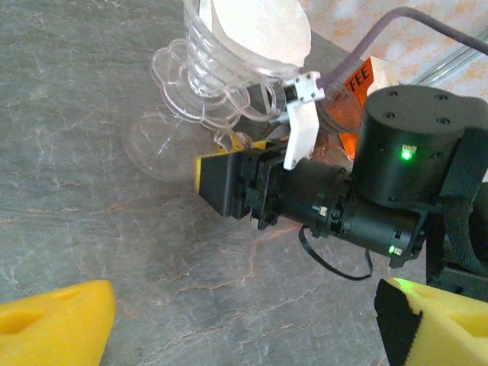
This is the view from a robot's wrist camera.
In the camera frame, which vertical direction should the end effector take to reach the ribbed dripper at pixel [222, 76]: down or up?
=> up
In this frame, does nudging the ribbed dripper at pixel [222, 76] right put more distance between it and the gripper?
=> no
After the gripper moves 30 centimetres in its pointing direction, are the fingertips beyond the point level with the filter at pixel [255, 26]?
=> yes
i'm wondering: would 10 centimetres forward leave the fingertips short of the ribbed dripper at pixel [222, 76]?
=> yes
